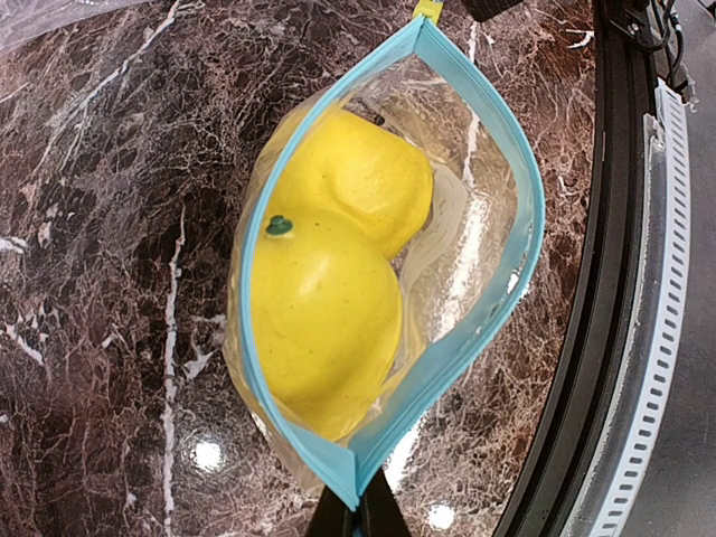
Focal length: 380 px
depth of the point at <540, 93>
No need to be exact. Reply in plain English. Looks like 9 inches.
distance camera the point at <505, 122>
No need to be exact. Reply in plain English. It's about 4 inches away.
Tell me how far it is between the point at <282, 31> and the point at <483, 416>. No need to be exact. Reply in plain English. approx 11 inches
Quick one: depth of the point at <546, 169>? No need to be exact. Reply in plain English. 9 inches from the camera.
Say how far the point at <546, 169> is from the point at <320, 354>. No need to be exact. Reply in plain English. ~8 inches
